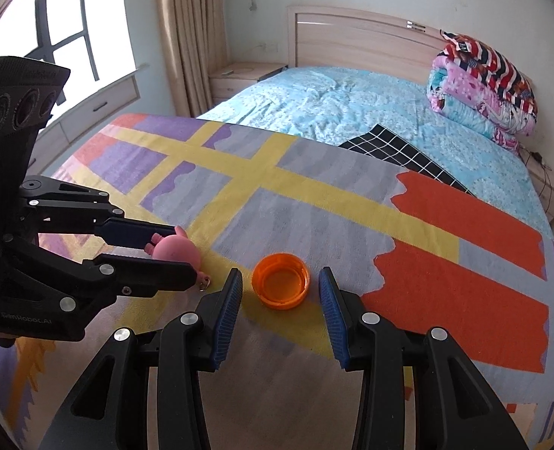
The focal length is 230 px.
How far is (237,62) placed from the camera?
1635 millimetres

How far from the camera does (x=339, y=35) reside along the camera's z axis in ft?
3.752

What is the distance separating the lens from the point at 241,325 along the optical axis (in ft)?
0.388

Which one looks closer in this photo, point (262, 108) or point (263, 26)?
point (262, 108)

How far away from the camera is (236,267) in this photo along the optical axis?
140 mm

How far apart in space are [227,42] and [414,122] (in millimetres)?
1667

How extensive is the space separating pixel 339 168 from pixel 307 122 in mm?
651

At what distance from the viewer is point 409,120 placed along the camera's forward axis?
79.0 cm

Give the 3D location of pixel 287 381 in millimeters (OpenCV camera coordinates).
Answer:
(4, 79, 98)

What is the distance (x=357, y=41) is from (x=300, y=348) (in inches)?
67.63

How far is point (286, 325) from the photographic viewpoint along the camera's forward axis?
11.7 centimetres

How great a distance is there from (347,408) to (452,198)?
181 mm

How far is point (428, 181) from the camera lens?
0.564ft

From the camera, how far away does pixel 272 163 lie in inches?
7.68

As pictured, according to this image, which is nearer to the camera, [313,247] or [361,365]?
[361,365]

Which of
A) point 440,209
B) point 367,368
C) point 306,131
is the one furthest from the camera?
point 306,131

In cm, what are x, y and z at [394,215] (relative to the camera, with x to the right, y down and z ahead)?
(8.5, -0.7, 15.4)

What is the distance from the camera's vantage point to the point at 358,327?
74mm

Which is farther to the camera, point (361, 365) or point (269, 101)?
point (269, 101)

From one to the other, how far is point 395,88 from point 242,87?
1.008 metres

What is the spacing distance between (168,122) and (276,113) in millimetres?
649

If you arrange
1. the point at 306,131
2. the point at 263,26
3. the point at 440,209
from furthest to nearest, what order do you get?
the point at 263,26, the point at 306,131, the point at 440,209

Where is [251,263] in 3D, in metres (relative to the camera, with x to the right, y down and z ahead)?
(-0.015, 0.024, 0.141)
